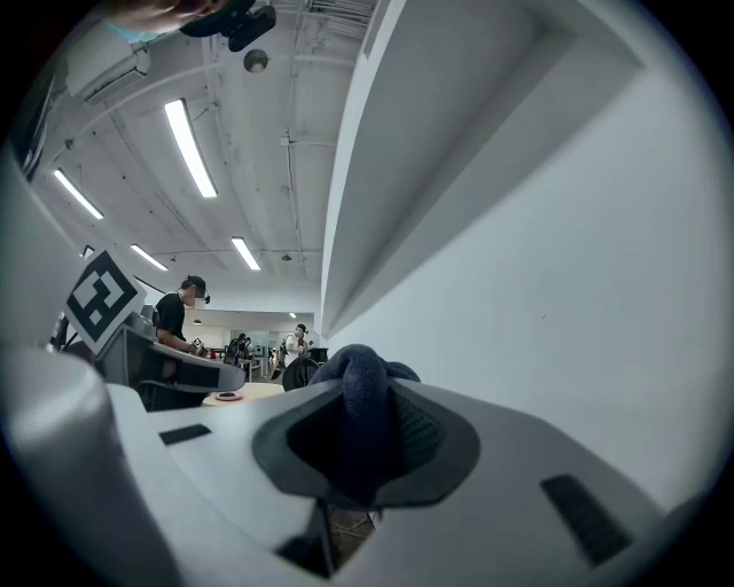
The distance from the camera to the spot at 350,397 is 8 centimeters.
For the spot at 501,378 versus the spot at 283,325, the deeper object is the spot at 283,325.
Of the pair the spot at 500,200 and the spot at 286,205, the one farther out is the spot at 286,205.
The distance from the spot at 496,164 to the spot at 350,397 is 30 centimeters.
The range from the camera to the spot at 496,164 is 17 centimeters.
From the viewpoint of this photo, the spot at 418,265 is 37 centimeters away.
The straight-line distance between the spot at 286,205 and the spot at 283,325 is 389 centimeters.
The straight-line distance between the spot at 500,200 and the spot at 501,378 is 22 centimeters.
